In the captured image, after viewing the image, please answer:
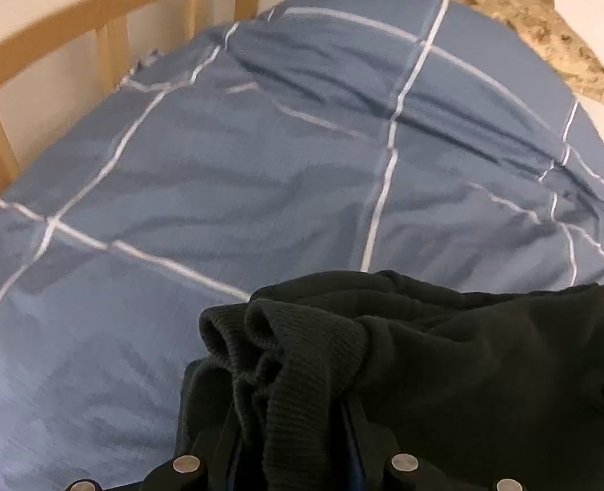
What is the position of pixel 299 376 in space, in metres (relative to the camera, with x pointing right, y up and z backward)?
(-0.001, -0.033, -0.086)

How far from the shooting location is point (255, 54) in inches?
20.23

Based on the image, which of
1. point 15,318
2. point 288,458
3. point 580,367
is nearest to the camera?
point 288,458

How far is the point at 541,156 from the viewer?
21.04 inches

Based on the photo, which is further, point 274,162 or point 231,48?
point 231,48

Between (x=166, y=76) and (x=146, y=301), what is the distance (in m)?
0.386

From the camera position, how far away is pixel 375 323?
0.355 feet

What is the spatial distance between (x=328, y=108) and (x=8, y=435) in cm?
54.5

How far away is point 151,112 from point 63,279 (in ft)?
0.824

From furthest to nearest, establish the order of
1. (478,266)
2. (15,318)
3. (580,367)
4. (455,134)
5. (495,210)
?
1. (455,134)
2. (495,210)
3. (478,266)
4. (15,318)
5. (580,367)

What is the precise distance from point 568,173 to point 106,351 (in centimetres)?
80.7

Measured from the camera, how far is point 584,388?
0.402 ft

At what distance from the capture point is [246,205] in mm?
359

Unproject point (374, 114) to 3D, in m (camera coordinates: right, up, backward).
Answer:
(0.109, 0.205, -0.511)

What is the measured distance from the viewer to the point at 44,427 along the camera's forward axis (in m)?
0.193

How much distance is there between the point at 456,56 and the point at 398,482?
22.35 inches

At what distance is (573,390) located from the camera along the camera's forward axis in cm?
12.0

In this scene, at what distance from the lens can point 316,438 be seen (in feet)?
0.261

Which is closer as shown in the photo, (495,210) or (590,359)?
(590,359)

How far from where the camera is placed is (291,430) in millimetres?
78

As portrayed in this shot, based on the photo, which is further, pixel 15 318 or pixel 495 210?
pixel 495 210

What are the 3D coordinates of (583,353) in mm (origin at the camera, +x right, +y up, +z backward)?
(142, -46, -129)

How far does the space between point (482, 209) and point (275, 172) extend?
11.12 inches
